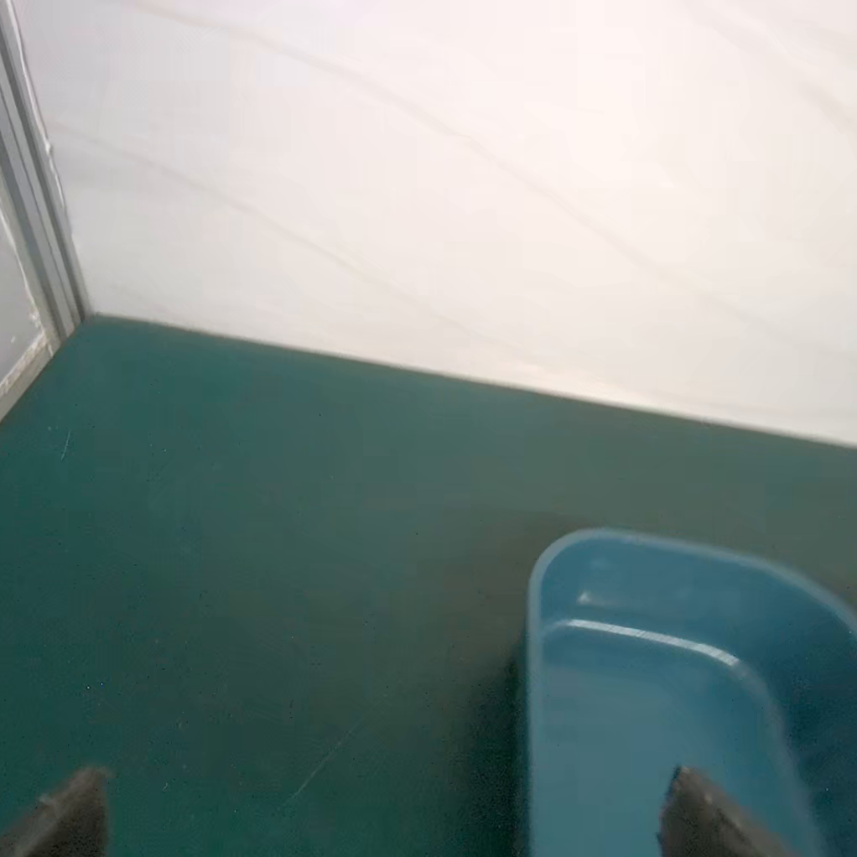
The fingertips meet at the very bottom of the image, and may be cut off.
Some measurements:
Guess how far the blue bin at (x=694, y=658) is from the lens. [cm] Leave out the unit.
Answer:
31.2
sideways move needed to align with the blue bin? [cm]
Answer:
17.8 to the right
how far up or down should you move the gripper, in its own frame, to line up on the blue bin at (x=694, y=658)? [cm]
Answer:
13.4 down
